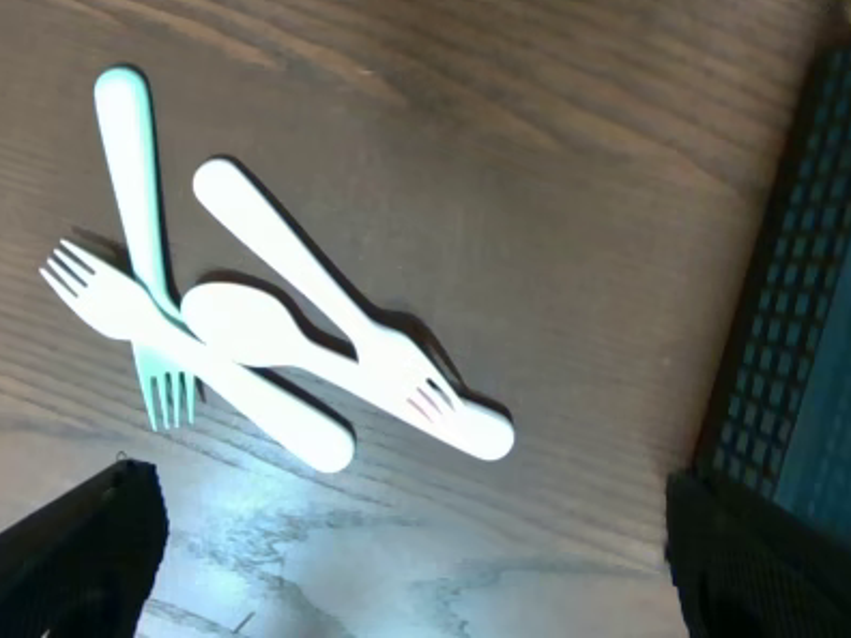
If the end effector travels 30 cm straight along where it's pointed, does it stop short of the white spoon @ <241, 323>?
no
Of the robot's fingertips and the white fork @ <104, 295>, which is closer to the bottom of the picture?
the robot's fingertips
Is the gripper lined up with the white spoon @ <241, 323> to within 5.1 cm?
no
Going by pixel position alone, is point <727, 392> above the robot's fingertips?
yes
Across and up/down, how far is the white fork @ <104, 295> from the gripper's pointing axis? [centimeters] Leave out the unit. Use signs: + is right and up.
(-13.0, -7.6)
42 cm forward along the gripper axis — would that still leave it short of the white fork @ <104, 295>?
no
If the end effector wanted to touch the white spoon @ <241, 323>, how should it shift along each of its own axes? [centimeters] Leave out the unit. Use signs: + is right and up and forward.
(-7.3, -9.2, 19.2)
